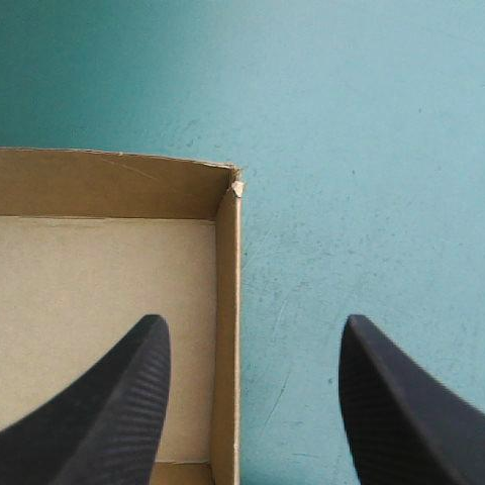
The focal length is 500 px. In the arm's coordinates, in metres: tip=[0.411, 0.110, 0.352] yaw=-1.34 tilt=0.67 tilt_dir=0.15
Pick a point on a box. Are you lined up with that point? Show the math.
Box: at (54, 247)
Going straight down, the gripper lands at: (221, 366)
Gap right in the image ≈ -0.123 m
Gap up in the image ≈ 0.079 m
Image right, in the arm's axes = (cos(yaw), sin(yaw)) = (cos(-1.34), sin(-1.34)) = (0.229, -0.973)
Image up, in the arm's axes = (-sin(yaw), cos(yaw)) = (0.973, 0.229)
Move = gap right * image right + gap up * image up = -0.123 * (0.229, -0.973) + 0.079 * (0.973, 0.229) = (0.049, 0.138) m
Goal = tip + move = (0.411, 0.110) + (0.049, 0.138) = (0.460, 0.248) m
Distance to move = sqrt(0.049^2 + 0.138^2) = 0.146 m
Lined up (within 0.02 m)? 0.146 >= 0.02, so no
